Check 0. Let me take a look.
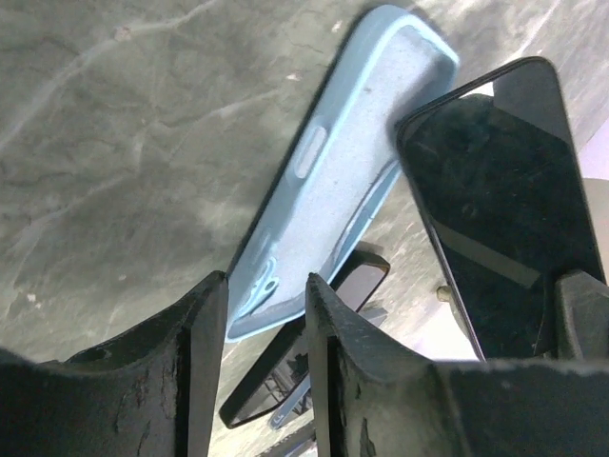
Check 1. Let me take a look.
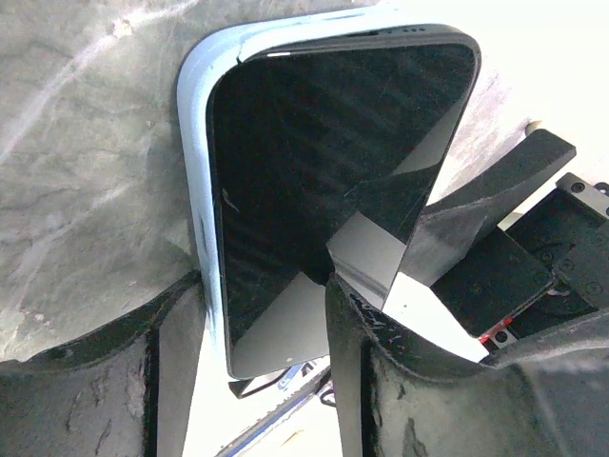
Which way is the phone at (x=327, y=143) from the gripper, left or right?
right
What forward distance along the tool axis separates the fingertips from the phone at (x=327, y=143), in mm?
17
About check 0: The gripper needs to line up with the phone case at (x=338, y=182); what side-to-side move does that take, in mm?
right 31
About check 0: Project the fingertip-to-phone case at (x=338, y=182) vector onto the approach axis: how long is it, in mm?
53
